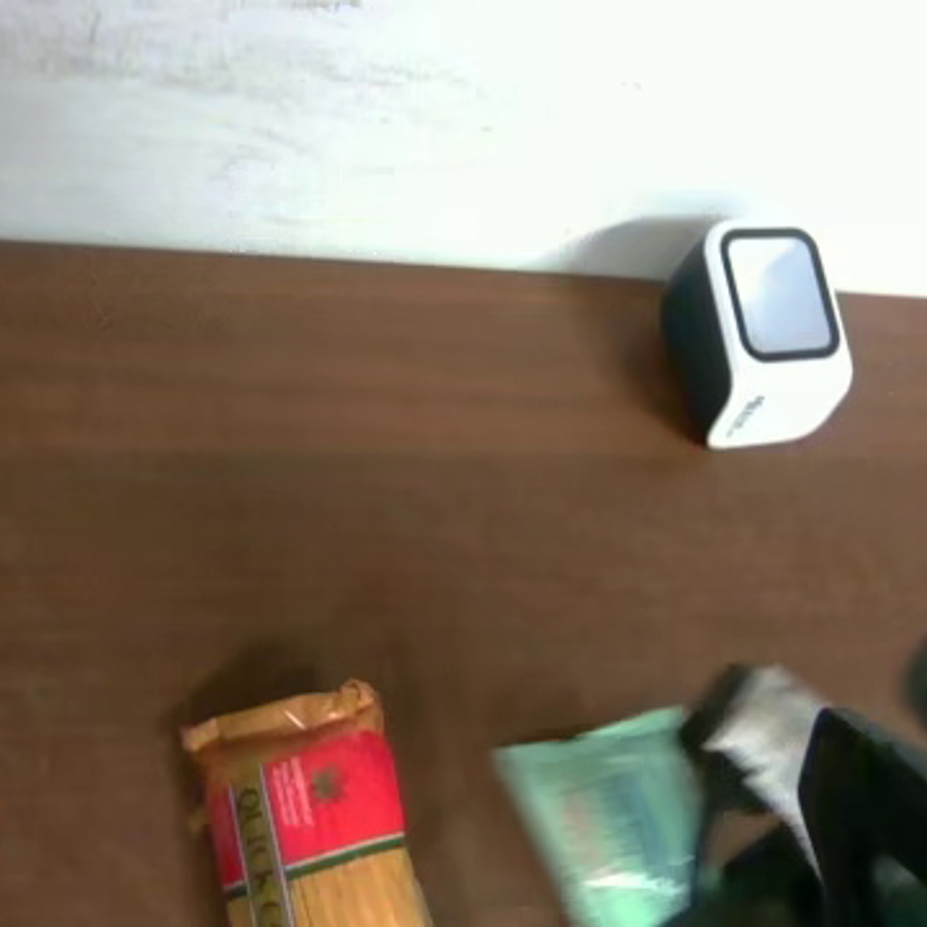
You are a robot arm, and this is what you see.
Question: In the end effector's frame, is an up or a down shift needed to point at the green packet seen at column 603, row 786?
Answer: down

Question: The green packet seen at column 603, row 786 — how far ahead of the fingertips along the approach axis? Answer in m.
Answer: 0.216 m

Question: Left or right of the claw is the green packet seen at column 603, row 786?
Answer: right

